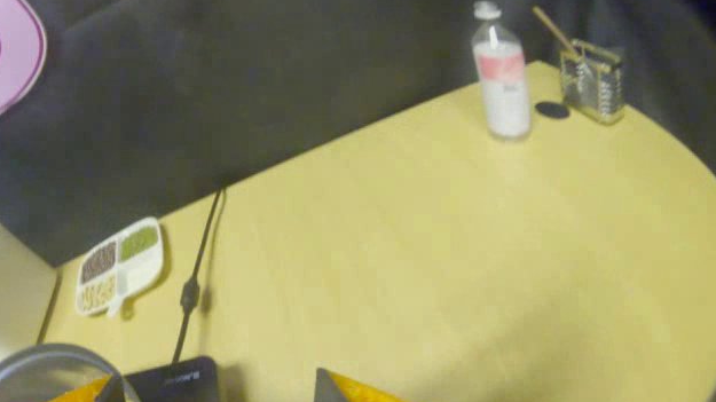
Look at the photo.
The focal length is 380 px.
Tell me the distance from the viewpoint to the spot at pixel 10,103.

29.9 cm

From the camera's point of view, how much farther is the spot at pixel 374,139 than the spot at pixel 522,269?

23.1 cm

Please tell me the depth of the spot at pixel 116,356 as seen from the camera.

31.3 cm

